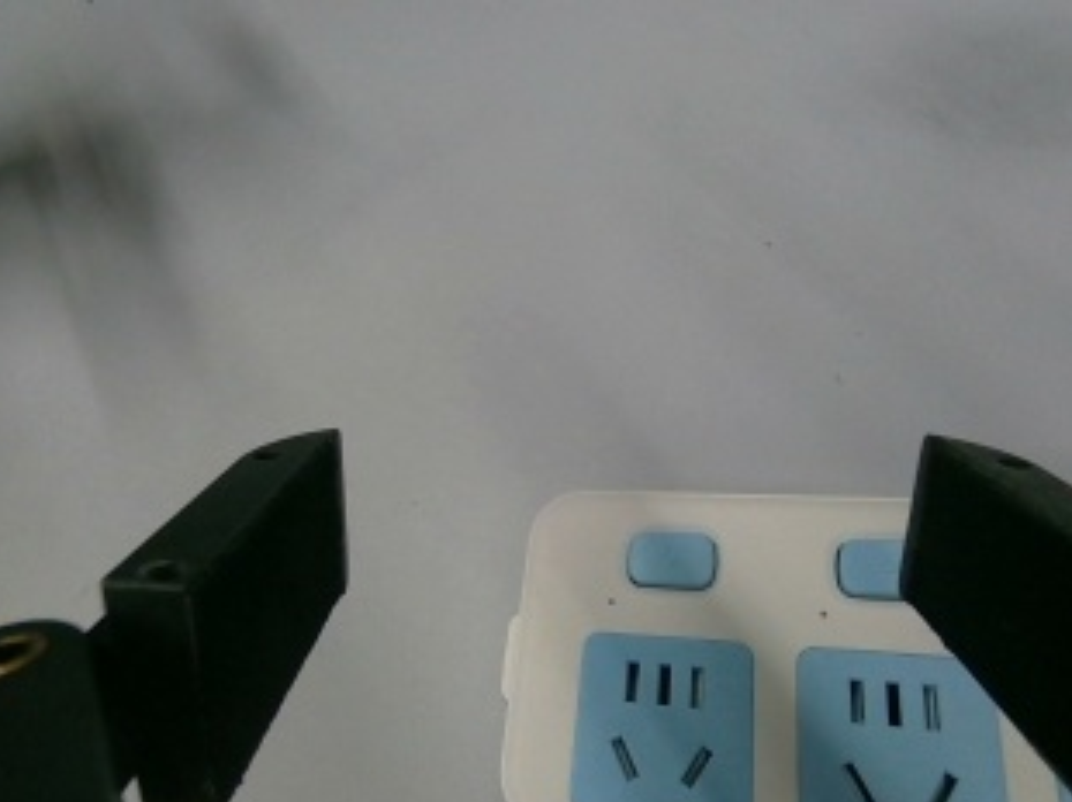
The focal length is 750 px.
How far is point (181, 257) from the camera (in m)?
0.283
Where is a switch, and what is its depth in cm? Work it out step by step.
Pixel: (672, 561)
Edges: (627, 560), (717, 560)
Size in pixels = 717 - 627 = 90 px
Real size ≈ 1.9 cm
Distance from the camera = focal length · real size / size in pixels = 750 · 1.9 / 90 = 15.8 cm
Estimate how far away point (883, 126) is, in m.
0.226
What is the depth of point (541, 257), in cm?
23.9
